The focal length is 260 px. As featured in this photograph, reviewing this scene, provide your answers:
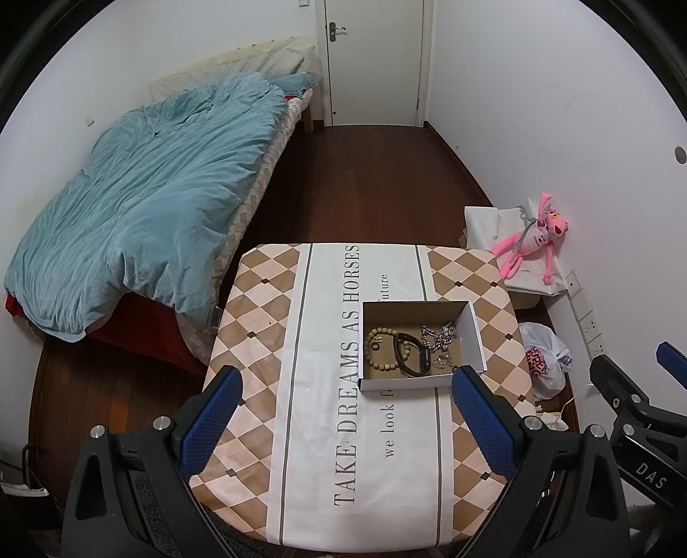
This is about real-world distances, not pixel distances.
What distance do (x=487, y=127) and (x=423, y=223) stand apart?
2.321 feet

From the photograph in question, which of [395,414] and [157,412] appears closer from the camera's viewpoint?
[395,414]

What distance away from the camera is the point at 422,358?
389mm

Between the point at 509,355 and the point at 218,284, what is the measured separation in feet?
2.077

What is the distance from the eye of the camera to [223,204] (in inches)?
21.52

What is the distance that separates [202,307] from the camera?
46.0 centimetres

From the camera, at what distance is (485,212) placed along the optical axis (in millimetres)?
981

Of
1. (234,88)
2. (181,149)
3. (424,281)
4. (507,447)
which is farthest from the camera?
(234,88)

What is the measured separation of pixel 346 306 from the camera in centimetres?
47.3

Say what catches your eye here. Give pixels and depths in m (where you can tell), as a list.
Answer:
- checked cloth [258,316]: 0.463 m
- shut door [373,59]
- black band [408,356]
- shallow white cardboard box [473,333]: 0.363 m
- wooden bead bracelet [373,355]
- blue duvet [141,206]: 0.418 m

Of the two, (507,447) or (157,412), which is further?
(157,412)

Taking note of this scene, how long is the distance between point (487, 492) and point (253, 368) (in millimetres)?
431

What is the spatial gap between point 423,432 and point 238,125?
1053 mm

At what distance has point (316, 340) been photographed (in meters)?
0.436

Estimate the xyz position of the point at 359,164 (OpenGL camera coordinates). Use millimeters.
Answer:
(98, 868, -1642)

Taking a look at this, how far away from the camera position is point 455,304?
1.295 ft

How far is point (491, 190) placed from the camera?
1.227m

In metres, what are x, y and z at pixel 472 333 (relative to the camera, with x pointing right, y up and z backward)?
(0.195, -0.063, -0.367)
